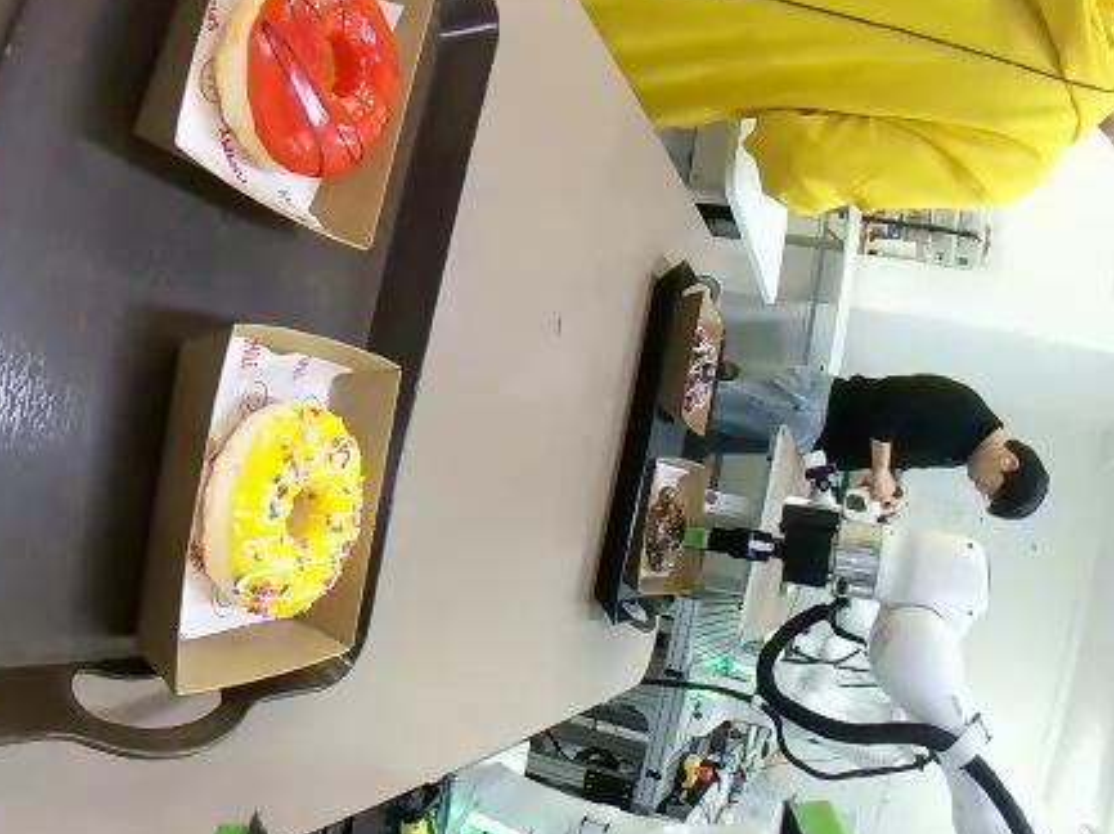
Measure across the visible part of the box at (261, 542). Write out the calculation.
Real size ≈ 15.0 cm
Edge pixels: (239, 682), (295, 331)
Size in the image = √((295 - 239)² + (682 - 331)²) = 355 px
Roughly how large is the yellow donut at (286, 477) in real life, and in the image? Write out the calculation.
Real size ≈ 9.3 cm
Edge pixels: (281, 402), (281, 616)
Size in the image = 616 - 402 = 214 px
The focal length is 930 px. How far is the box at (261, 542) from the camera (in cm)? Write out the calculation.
Distance = focal length × real size / size in the image = 930 × 15.0 / 355 = 39.3 cm
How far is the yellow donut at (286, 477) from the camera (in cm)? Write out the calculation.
Distance = focal length × real size / size in the image = 930 × 9.3 / 214 = 40.4 cm
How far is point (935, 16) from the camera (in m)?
0.747
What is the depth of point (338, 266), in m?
0.431
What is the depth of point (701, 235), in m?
1.060
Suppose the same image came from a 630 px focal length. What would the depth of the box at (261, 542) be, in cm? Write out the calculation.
Distance = focal length × real size / size in the image = 630 × 15.0 / 355 = 26.6 cm
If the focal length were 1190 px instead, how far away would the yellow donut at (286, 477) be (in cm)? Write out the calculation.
Distance = focal length × real size / size in the image = 1190 × 9.3 / 214 = 51.7 cm
